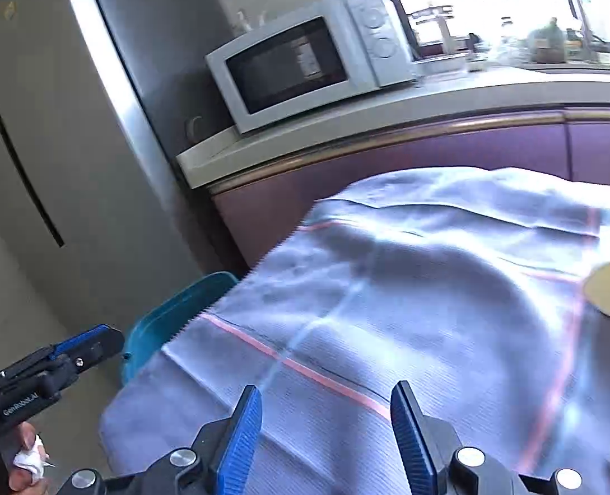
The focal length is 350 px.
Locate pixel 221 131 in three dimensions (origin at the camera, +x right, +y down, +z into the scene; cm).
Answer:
(-22.0, -31.1, 86.1)

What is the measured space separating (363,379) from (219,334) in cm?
13.9

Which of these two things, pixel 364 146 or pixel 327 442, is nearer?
pixel 327 442

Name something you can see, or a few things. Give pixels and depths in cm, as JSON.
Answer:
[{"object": "teal bin", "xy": [180, 313], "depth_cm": 52.1}]

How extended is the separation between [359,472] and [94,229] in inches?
34.93

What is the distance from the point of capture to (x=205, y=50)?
2.903ft

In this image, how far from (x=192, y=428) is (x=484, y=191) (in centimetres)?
31.5

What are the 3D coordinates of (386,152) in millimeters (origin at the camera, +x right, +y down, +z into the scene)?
(139, -170, 580)

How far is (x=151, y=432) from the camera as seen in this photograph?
203mm

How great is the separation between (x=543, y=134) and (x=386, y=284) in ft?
1.524

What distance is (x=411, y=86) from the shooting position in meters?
0.681

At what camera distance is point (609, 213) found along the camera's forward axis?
20.2 centimetres

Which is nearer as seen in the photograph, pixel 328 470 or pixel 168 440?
pixel 328 470

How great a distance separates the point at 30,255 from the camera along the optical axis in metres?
0.988

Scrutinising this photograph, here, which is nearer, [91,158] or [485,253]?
[485,253]

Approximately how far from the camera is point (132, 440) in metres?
0.201

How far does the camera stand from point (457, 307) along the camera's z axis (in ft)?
0.662

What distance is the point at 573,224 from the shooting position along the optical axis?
0.713 feet
